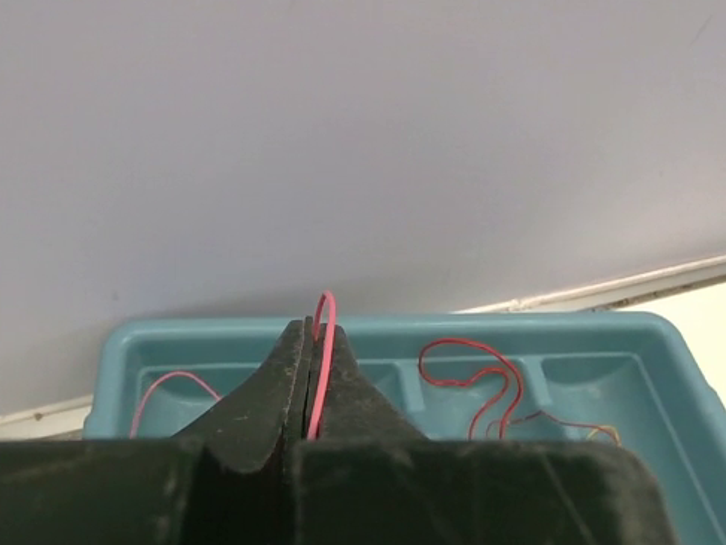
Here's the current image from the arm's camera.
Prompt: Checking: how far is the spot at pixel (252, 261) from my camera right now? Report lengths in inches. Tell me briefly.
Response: It's about 18.3 inches away.

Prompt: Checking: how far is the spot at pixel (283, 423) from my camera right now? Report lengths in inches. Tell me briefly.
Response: It's about 3.3 inches away.

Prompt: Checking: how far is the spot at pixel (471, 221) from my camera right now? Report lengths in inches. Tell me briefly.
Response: It's about 20.6 inches away.

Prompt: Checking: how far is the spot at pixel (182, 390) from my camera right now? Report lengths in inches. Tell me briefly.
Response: It's about 20.0 inches away.

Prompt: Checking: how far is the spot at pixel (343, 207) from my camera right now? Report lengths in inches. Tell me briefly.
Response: It's about 17.7 inches away.

